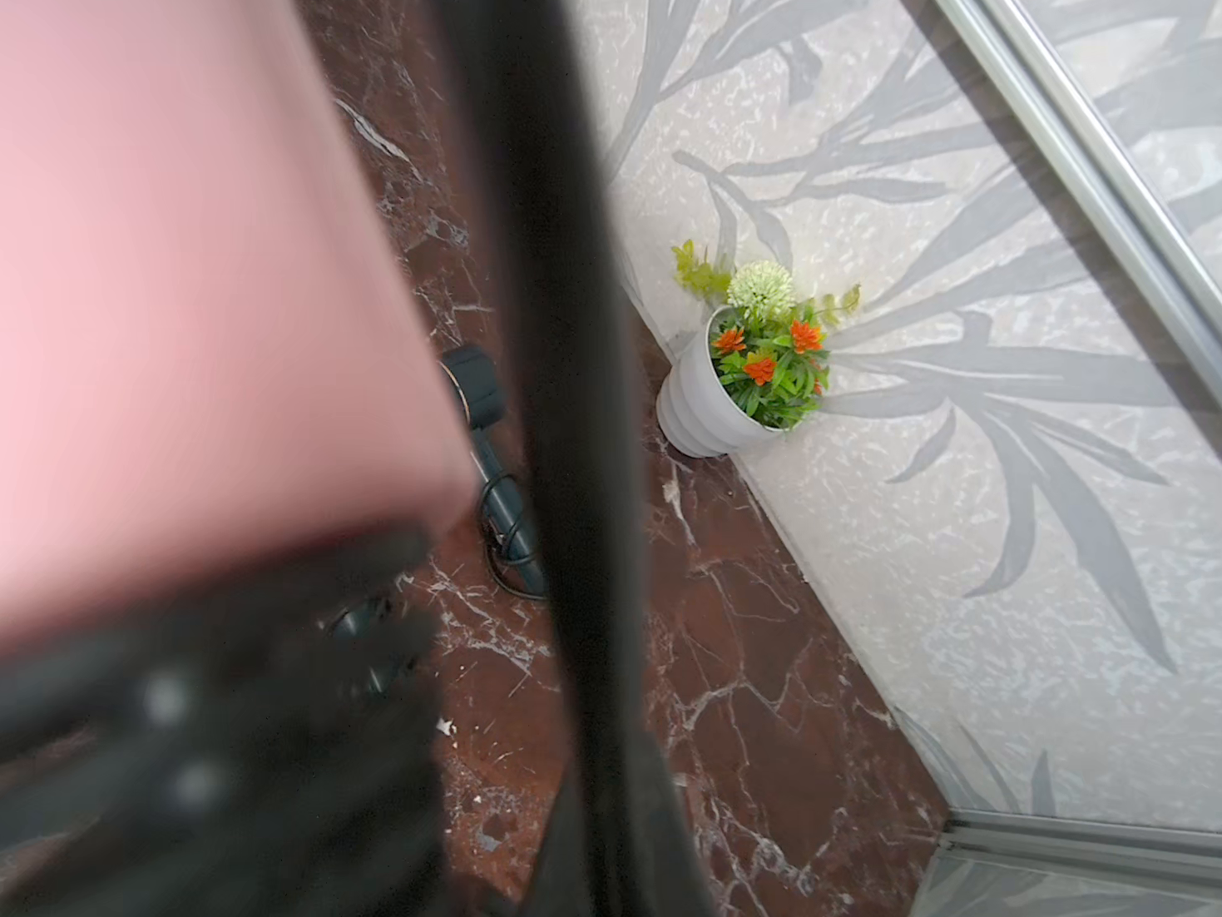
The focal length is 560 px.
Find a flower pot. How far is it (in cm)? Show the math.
Pixel: (704, 423)
Opposite edges: (680, 353), (731, 450)
Span in the image = √((731 − 680)² + (450 − 353)²) = 110 px
Physical span ≈ 10.3 cm
Distance from the camera = focal length × physical span / span in the image = 560 × 10.3 / 110 = 52.4 cm
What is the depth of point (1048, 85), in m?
0.357
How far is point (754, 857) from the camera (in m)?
0.479
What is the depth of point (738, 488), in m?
0.633
